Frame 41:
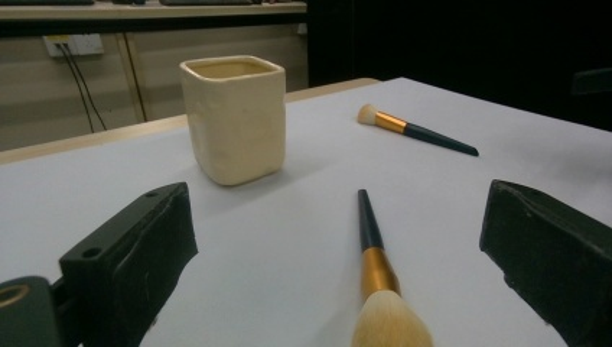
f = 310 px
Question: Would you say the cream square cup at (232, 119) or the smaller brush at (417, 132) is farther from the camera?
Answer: the smaller brush

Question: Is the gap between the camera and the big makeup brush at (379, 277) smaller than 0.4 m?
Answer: yep

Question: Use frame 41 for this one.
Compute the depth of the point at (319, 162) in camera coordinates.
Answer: 0.36 m

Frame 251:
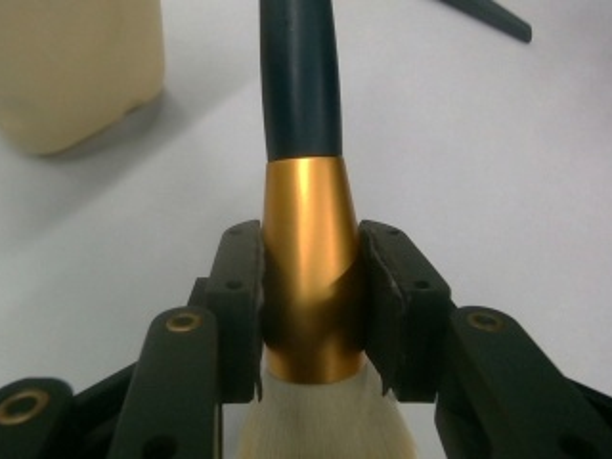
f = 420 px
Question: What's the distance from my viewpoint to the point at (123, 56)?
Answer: 0.16 m

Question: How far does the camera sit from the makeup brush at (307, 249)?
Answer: 0.08 m

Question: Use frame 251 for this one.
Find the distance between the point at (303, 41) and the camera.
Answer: 0.07 m

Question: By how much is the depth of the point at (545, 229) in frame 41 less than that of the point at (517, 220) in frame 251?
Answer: 0.16 m

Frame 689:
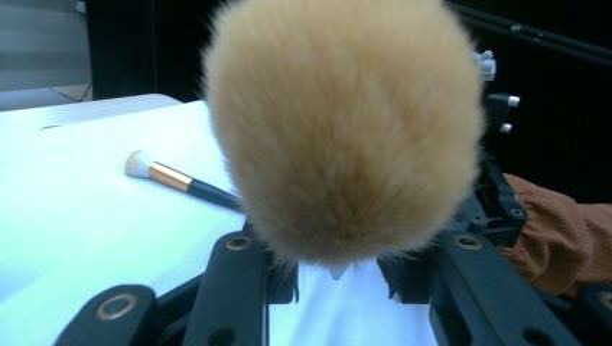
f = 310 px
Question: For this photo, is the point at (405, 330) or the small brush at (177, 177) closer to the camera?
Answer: the point at (405, 330)

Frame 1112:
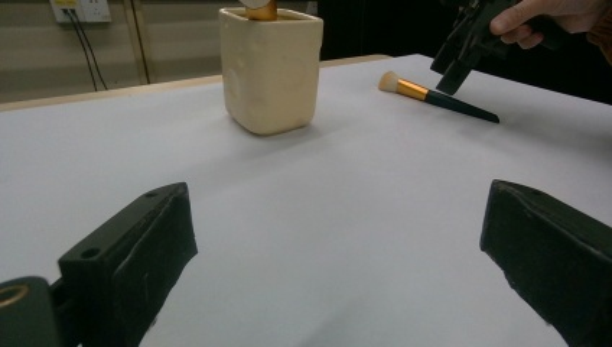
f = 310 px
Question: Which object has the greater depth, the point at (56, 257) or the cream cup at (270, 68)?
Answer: the cream cup at (270, 68)

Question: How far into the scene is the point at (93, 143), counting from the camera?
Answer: 0.29 m

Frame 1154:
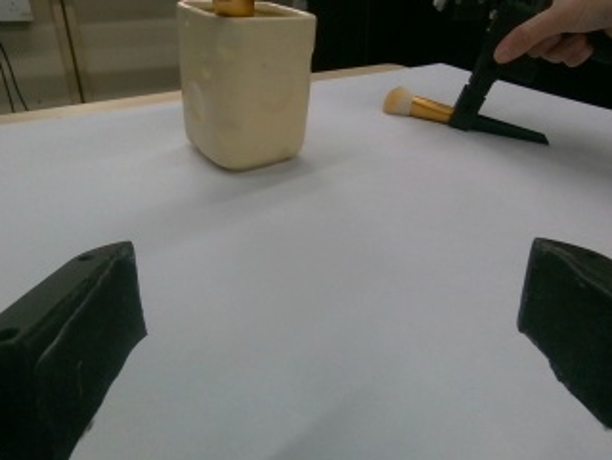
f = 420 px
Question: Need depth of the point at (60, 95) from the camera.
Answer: 1.31 m

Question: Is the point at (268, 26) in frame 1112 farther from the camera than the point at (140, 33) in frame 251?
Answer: yep

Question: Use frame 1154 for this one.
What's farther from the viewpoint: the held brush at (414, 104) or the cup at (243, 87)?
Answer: the held brush

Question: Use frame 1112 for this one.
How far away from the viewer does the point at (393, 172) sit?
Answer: 0.28 m

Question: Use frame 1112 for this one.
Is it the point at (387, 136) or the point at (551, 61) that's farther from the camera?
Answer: the point at (551, 61)

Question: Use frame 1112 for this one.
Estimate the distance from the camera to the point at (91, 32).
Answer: 1.17 m

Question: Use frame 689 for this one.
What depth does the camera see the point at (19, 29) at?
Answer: 1.24 m

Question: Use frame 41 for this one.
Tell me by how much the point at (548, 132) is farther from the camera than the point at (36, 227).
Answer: 0.20 m

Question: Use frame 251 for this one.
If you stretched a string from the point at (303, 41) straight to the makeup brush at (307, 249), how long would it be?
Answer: 0.04 m

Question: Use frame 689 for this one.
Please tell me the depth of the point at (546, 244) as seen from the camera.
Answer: 0.25 m

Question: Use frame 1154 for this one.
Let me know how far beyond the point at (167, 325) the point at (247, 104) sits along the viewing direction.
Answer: 0.10 m

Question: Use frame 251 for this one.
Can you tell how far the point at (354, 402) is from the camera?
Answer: 0.08 m

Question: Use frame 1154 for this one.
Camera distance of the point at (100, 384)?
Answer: 0.08 m

